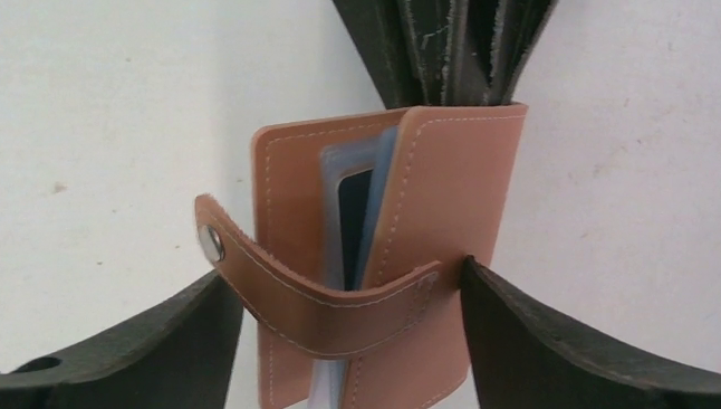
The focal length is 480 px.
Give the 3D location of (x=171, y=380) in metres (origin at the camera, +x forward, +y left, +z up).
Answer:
(0.087, 0.035, -0.032)

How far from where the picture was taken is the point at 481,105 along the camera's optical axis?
0.139 meters

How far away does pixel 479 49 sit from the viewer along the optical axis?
13.1 cm

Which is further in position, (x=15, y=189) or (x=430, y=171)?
(x=15, y=189)

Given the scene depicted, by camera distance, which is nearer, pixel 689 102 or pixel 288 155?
pixel 288 155

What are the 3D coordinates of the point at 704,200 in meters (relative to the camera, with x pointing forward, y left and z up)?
(0.451, -0.323, 0.004)

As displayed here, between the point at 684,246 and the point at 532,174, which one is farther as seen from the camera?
the point at 684,246

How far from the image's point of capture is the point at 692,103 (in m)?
0.409

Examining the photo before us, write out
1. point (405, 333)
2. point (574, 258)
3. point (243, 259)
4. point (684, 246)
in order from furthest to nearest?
point (684, 246) → point (574, 258) → point (405, 333) → point (243, 259)

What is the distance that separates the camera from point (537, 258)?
34.9 centimetres

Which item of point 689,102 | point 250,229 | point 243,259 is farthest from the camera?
point 689,102

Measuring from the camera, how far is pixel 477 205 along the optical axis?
14.1 centimetres

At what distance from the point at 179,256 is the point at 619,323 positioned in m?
0.378

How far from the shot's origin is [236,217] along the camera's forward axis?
23.5 centimetres

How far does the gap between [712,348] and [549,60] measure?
1.363ft

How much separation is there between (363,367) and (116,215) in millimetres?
136

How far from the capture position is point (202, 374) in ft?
0.344

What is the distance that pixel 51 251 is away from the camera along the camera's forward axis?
19.9 cm

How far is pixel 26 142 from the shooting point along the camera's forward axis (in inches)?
7.41

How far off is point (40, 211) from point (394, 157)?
0.530ft

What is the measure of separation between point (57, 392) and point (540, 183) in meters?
0.326

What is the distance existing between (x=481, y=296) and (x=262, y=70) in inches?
6.16

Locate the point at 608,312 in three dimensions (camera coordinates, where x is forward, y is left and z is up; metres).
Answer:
(0.409, -0.212, -0.092)
